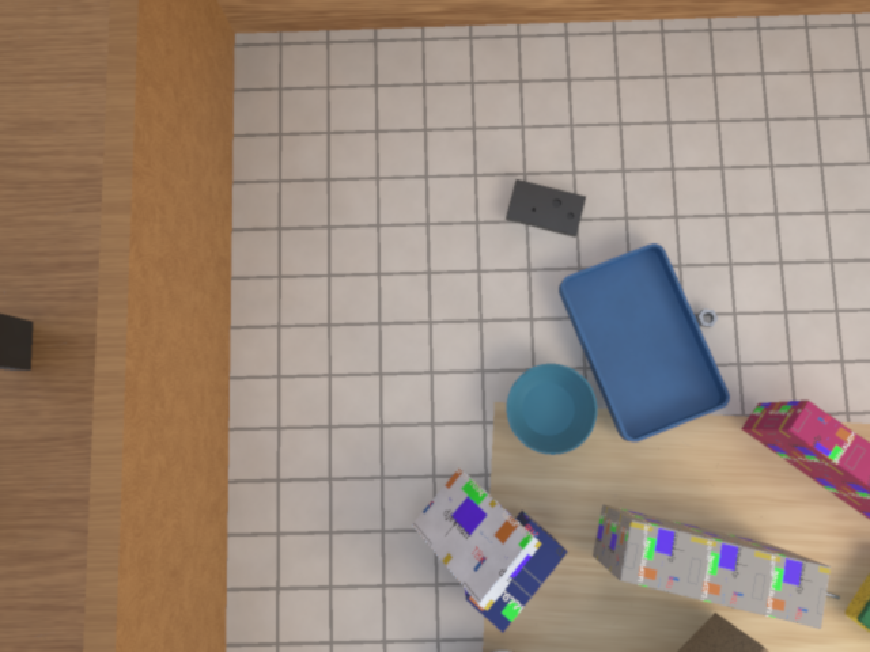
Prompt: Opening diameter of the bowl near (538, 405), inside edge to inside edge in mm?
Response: 79

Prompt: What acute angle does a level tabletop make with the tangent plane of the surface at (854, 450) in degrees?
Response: 0

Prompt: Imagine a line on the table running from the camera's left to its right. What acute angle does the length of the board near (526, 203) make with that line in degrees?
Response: 15

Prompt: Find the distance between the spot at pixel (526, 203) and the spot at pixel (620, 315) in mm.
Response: 142

